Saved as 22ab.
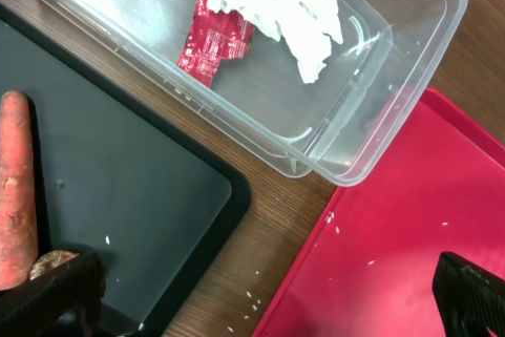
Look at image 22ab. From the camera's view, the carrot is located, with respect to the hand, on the left.
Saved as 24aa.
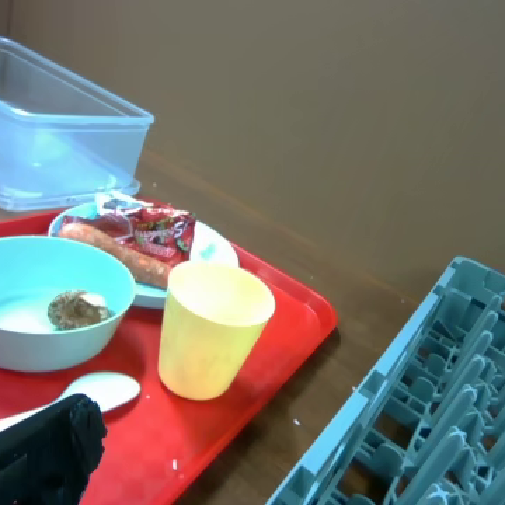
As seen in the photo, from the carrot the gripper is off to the right.
